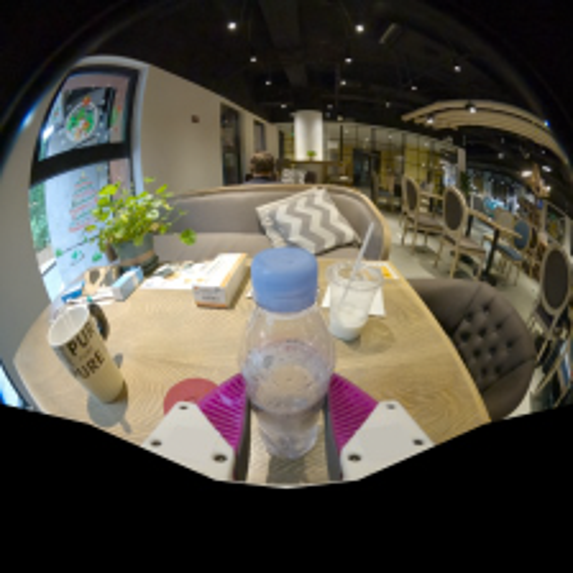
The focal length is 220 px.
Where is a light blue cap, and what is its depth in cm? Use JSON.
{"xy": [285, 277], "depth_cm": 8.7}
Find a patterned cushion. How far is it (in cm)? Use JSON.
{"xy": [308, 221], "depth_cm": 121.6}
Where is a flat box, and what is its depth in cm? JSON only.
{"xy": [211, 277], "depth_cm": 44.0}
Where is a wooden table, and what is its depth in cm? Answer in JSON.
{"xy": [180, 338], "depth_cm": 35.6}
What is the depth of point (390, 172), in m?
5.353
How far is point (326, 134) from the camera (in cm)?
496.9
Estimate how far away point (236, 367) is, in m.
0.309
